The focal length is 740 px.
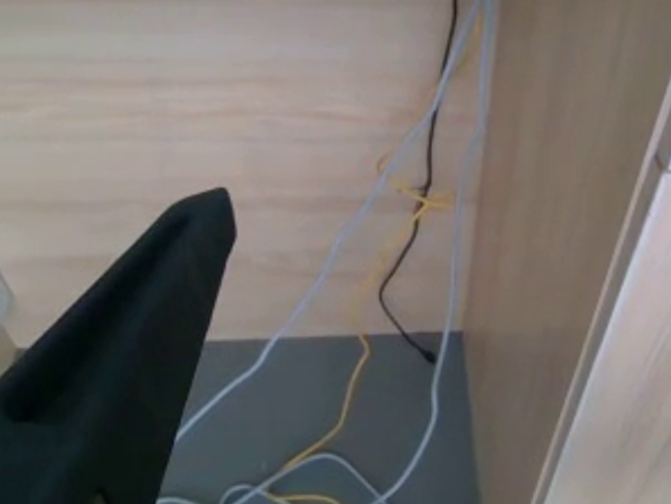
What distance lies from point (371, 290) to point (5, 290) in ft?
1.73

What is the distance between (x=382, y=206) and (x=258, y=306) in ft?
0.97

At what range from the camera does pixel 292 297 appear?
1.20 metres

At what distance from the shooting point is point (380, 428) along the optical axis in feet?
3.75

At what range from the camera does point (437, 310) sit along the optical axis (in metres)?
1.21

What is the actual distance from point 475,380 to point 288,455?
0.980 feet

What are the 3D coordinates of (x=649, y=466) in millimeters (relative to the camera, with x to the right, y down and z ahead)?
(273, 190, 620)

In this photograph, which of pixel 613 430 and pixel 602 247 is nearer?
pixel 602 247

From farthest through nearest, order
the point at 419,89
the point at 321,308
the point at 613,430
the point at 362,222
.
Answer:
the point at 321,308, the point at 362,222, the point at 419,89, the point at 613,430

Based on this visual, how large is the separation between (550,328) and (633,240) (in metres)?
0.21

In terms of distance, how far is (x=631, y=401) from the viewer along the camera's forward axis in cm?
54.6

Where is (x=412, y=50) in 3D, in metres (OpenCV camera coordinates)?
(0.088, -0.230, 0.854)

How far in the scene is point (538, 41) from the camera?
0.62 metres

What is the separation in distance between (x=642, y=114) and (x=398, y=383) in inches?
32.99

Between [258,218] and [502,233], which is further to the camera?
[258,218]

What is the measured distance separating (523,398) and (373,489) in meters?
0.42

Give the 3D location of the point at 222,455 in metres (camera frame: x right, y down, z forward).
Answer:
(-0.162, 0.302, 1.148)

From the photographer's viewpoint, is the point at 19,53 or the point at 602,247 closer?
the point at 602,247

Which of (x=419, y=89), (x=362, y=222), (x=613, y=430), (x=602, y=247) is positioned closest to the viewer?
(x=602, y=247)

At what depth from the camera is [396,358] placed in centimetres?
120.6

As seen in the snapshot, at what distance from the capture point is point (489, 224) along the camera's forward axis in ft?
2.99

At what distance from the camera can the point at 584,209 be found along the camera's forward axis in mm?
515

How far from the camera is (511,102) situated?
745 mm
